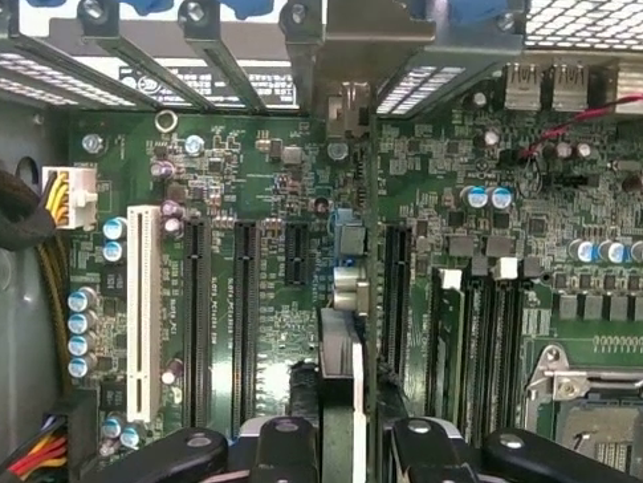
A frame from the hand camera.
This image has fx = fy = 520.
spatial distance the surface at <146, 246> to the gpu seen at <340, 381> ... 0.107 metres.
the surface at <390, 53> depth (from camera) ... 0.109 metres.
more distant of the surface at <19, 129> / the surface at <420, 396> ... The surface at <420, 396>.
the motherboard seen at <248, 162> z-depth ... 0.211 metres.
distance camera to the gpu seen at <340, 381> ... 0.131 metres.
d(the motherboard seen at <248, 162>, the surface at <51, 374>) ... 0.121 metres.
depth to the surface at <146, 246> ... 0.202 metres.
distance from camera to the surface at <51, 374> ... 0.216 metres.
